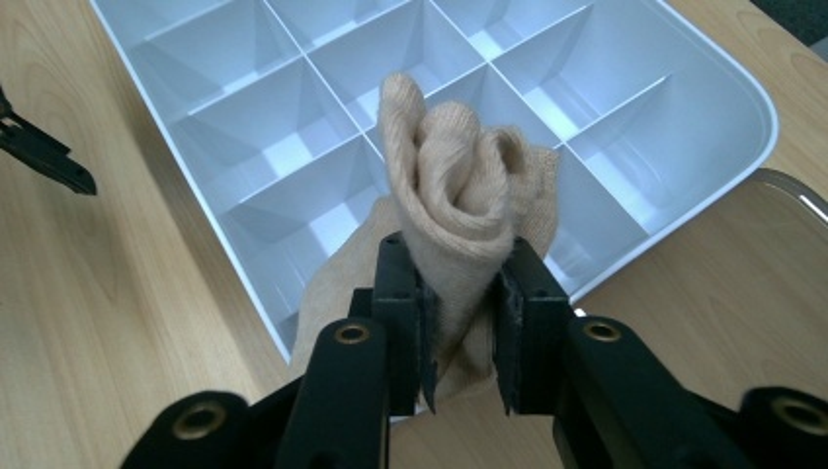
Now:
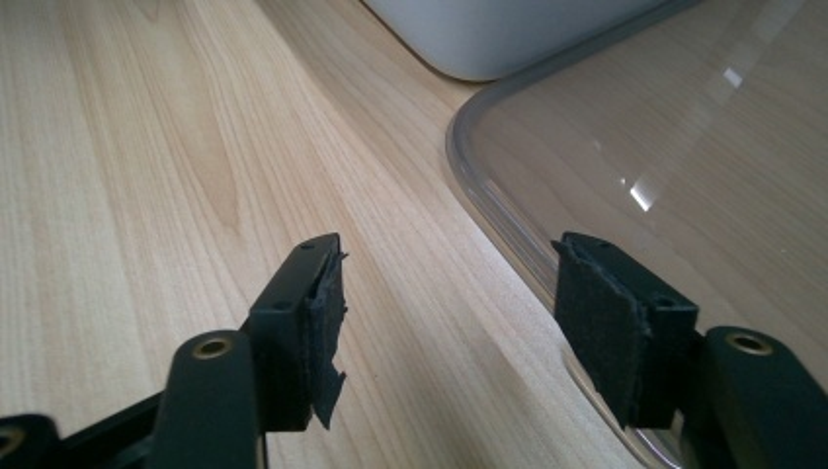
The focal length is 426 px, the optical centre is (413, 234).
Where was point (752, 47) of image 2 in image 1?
hidden
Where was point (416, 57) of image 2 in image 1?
hidden
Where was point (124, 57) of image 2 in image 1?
[93, 352]
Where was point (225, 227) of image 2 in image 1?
out of view
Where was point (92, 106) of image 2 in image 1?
[73, 416]
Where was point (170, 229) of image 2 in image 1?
out of view
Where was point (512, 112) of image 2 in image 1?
[417, 429]
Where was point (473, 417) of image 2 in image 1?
out of view
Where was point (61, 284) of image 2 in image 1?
out of view
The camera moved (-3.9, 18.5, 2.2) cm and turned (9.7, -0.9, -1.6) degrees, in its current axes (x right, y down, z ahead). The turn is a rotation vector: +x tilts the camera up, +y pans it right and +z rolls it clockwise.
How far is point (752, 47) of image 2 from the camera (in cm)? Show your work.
In image 1: hidden, so can't triangulate
Estimated depth ≈ 19.1 cm
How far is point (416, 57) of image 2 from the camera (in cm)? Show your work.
In image 1: hidden, so can't triangulate
Estimated depth ≈ 19.5 cm
